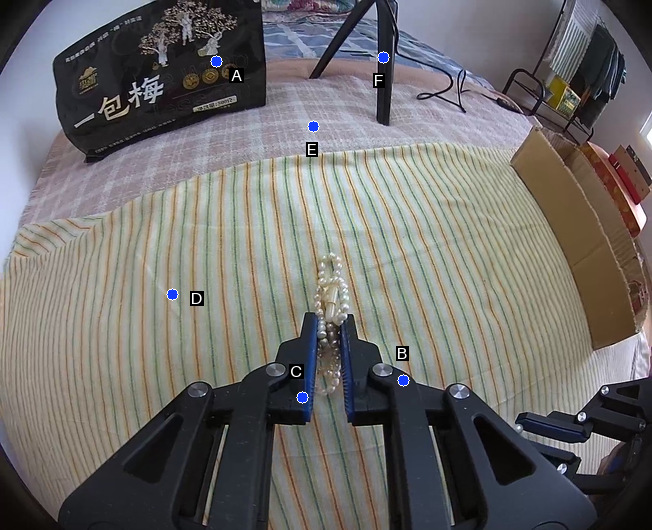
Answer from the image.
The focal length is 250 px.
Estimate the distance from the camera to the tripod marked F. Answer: 198mm
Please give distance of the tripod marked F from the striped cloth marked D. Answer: 285mm
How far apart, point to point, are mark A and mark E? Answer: 122mm
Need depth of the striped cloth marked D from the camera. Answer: 124mm
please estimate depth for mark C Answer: 69mm
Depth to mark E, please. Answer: 211mm
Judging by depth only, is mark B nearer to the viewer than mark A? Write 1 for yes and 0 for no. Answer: 1
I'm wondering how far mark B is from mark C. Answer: 32mm
